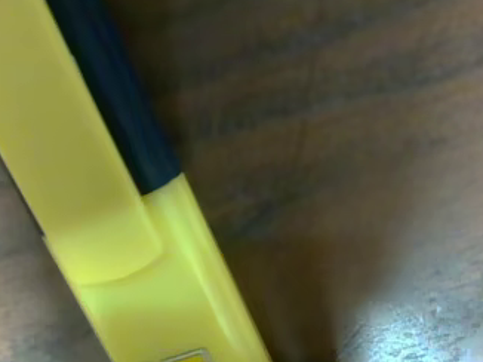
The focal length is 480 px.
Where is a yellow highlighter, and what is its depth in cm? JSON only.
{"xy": [24, 34], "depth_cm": 6.4}
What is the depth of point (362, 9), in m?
0.072
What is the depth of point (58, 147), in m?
0.069
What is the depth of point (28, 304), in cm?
9.3
